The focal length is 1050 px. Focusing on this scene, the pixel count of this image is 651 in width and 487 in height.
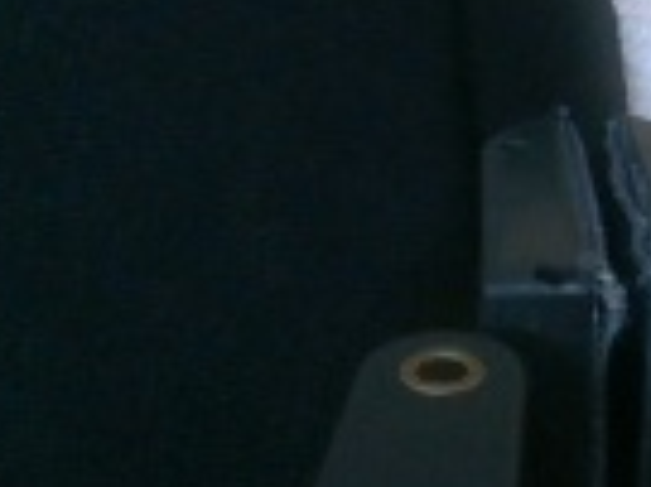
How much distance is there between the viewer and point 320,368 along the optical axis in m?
0.10

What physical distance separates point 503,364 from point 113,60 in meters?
0.06

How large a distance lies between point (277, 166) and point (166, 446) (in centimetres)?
2.8

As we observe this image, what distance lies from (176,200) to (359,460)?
49 mm

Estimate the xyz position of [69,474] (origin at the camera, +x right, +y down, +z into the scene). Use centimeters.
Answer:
(-2.3, 2.1, 10.3)

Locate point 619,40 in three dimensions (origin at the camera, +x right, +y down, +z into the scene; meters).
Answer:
(0.032, -0.022, 0.110)

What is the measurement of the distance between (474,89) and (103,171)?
0.127 ft

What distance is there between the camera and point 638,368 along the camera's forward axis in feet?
0.26

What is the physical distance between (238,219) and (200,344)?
0.01m

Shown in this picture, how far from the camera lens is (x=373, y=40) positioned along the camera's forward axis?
110 millimetres

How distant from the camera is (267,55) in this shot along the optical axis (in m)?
0.11

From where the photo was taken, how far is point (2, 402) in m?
0.11

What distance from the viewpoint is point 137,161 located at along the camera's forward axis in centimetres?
11.1

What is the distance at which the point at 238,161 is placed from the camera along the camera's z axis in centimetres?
10.7

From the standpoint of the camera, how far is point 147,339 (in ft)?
0.34

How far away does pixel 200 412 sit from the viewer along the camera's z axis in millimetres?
101

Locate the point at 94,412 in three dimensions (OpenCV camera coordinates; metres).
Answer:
(-0.021, 0.015, 0.103)

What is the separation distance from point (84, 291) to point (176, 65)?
2.6cm
